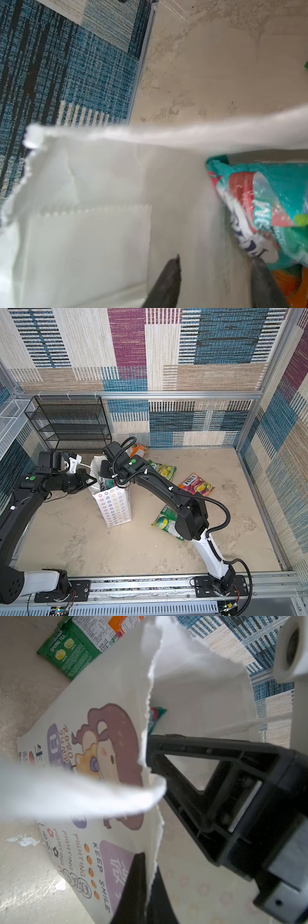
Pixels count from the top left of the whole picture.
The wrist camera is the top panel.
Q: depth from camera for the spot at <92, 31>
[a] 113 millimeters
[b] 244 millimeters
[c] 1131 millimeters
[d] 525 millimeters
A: [d] 525 millimeters
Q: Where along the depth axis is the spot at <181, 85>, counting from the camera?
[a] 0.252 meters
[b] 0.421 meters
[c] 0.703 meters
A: [b] 0.421 meters
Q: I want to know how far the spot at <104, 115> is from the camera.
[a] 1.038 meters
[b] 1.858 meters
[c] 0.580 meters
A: [c] 0.580 meters
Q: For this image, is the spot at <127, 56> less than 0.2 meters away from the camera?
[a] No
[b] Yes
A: [a] No
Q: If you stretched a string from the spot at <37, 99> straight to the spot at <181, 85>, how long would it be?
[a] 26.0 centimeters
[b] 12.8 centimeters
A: [a] 26.0 centimeters
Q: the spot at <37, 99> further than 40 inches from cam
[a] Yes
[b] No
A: [b] No
